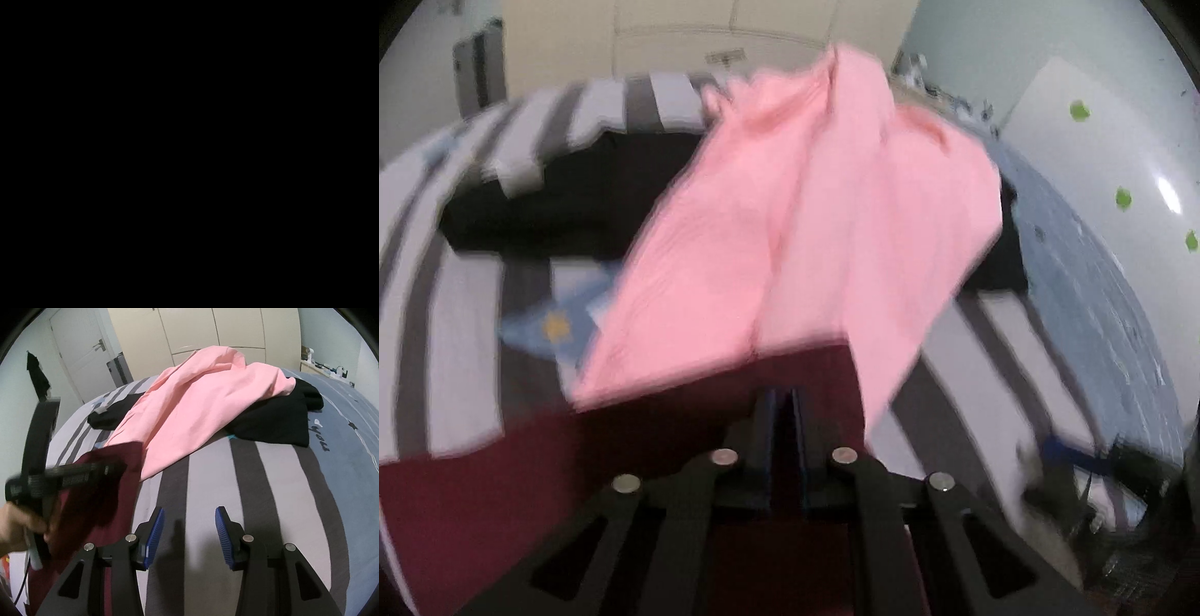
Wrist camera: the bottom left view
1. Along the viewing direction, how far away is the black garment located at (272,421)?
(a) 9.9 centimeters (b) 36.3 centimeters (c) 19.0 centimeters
c
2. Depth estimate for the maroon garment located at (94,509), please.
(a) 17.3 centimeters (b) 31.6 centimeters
a
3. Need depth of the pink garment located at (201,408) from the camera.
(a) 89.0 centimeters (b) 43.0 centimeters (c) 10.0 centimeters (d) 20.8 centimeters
d
